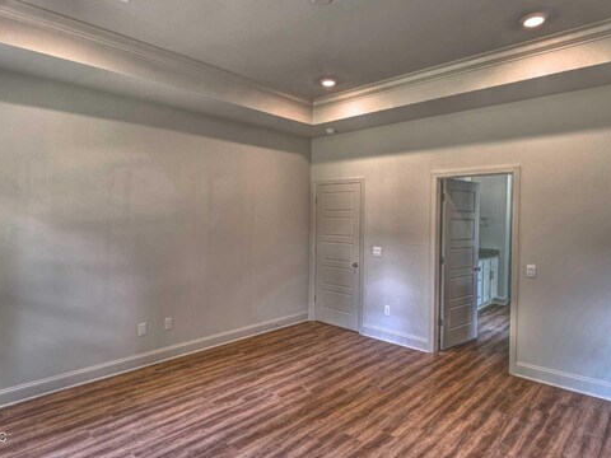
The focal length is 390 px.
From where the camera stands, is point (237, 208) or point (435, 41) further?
point (237, 208)

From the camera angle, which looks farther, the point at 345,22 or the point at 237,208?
the point at 237,208

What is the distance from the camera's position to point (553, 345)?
3.68 m

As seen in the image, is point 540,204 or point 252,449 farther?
point 540,204

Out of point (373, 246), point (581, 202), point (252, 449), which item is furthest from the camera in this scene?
point (373, 246)

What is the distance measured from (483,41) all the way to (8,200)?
412 cm

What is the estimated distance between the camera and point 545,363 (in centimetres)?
372

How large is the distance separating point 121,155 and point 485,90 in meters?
3.57

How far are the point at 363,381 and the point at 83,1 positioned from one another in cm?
385

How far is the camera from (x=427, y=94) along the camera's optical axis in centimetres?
392

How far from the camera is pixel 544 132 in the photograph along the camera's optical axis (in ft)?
12.2

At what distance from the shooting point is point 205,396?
3500 mm

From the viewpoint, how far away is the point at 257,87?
4329mm

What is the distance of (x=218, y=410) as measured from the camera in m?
3.25

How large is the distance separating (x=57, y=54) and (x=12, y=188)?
1177 mm

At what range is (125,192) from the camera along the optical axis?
13.1ft

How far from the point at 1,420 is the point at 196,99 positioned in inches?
127

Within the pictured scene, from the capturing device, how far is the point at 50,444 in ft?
9.13

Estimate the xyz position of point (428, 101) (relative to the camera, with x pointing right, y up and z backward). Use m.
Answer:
(1.26, 1.31, -3.95)

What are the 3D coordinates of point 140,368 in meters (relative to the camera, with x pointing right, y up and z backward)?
(-1.71, -1.45, -4.13)

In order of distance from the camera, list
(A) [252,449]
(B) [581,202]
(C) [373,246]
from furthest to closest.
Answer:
(C) [373,246], (B) [581,202], (A) [252,449]

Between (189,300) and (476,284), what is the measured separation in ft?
12.0

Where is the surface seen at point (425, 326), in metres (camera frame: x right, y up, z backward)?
(1.45, -1.17, -4.64)
